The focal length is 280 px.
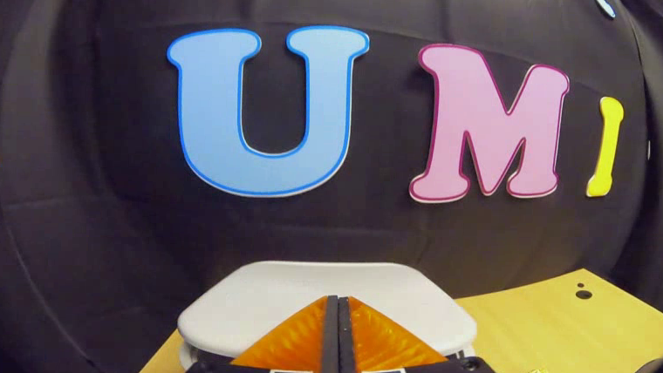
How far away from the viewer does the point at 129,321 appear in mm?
556

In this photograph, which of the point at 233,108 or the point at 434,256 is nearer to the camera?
the point at 233,108

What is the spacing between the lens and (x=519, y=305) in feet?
1.75

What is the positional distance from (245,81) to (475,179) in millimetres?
455

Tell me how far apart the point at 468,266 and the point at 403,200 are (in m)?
0.27

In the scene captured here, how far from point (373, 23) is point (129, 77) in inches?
18.03

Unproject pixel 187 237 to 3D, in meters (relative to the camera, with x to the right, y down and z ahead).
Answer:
(-0.293, 0.122, 0.509)

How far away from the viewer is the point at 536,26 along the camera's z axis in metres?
0.37

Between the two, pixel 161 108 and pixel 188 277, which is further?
pixel 188 277

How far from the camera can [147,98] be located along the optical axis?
40.2 centimetres

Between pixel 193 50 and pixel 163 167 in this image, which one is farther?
pixel 163 167

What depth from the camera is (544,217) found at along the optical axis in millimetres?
517

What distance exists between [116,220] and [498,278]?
0.93 metres

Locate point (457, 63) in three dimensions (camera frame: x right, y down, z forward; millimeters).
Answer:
(217, -239, 401)

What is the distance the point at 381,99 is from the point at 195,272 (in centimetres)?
55.5

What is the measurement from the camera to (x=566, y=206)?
1.674 ft

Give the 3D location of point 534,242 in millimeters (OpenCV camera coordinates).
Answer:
(498, 167, 545)

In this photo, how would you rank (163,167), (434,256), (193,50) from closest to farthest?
(193,50)
(163,167)
(434,256)

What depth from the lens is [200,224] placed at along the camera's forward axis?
0.50 metres

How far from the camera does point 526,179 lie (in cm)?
47.8

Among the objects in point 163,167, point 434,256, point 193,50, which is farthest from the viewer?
point 434,256

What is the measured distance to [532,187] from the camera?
0.49 metres

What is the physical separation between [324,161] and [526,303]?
2.159 feet
